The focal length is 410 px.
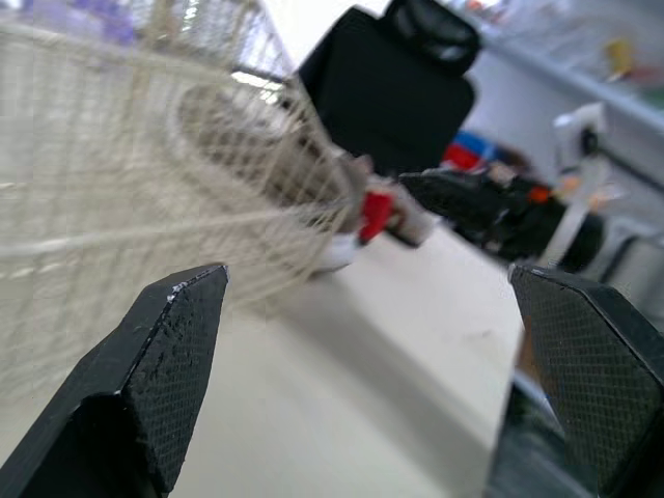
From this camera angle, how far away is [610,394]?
0.066m

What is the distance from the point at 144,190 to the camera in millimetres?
334

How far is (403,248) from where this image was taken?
543 millimetres

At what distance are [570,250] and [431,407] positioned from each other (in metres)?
0.155

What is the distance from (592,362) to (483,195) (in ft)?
0.768

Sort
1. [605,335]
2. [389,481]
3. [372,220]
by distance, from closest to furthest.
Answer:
1. [605,335]
2. [389,481]
3. [372,220]

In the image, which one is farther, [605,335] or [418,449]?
[418,449]

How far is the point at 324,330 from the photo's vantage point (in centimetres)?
32.5

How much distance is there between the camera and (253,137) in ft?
1.056

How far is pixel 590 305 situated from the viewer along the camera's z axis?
0.233ft

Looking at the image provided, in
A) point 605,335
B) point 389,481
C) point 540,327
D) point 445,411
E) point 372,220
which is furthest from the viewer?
point 372,220

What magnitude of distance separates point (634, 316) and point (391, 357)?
28.6 centimetres

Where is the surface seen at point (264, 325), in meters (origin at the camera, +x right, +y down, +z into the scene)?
(-0.050, 0.057, 0.295)

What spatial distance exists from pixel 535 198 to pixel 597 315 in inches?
9.30

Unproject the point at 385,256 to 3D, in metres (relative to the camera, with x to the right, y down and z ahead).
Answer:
(0.063, 0.012, 0.494)

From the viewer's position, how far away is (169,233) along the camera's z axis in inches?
5.95

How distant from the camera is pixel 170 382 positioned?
0.069 m

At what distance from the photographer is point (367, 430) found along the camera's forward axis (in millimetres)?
266

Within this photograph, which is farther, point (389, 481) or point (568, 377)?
point (389, 481)

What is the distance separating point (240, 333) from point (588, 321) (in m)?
0.237

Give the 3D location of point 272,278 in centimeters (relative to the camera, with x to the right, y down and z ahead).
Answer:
(-4.5, 2.3, 30.3)

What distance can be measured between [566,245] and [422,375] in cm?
15.5

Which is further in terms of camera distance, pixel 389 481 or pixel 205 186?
pixel 205 186
